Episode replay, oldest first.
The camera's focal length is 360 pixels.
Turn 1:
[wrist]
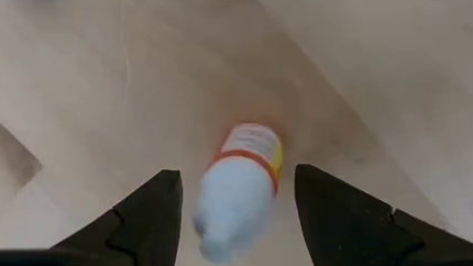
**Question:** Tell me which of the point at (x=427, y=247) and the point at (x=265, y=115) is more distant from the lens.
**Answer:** The point at (x=265, y=115)

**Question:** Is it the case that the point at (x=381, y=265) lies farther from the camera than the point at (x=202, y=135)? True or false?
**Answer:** False

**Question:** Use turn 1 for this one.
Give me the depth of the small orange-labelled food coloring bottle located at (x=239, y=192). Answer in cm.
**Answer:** Roughly 8.3 centimetres

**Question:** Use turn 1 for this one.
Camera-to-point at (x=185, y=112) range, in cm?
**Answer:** Roughly 10.9 centimetres

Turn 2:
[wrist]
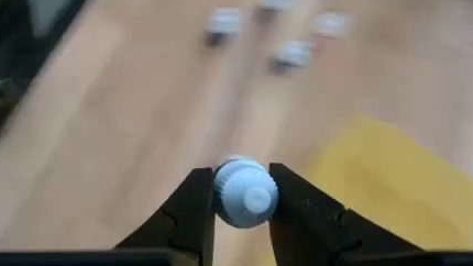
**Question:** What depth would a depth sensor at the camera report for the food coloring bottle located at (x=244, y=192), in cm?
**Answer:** Roughly 8.9 centimetres

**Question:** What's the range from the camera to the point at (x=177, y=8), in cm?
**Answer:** Roughly 35.0 centimetres

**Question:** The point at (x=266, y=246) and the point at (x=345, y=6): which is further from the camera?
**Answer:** The point at (x=345, y=6)

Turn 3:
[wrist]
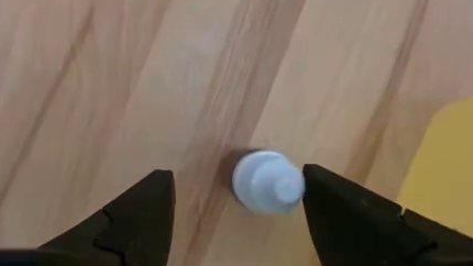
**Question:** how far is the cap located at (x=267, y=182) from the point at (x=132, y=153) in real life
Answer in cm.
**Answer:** Roughly 5.3 centimetres

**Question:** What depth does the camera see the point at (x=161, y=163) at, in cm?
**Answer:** Roughly 12.0 centimetres

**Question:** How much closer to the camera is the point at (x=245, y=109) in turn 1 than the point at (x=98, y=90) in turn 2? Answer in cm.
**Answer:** 19.4 centimetres

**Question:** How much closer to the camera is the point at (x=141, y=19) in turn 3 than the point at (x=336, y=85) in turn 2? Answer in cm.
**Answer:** 25.6 centimetres

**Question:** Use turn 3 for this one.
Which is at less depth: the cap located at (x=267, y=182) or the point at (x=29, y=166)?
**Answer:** The cap located at (x=267, y=182)

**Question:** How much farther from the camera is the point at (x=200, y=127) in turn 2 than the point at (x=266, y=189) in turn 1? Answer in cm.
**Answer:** 23.0 centimetres

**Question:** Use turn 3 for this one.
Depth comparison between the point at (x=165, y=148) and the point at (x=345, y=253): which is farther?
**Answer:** The point at (x=165, y=148)

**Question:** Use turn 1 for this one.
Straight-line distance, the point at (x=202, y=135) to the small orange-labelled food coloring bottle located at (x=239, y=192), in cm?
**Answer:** Roughly 3.3 centimetres

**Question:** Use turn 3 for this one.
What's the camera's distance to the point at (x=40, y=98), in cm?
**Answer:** Roughly 11.3 centimetres

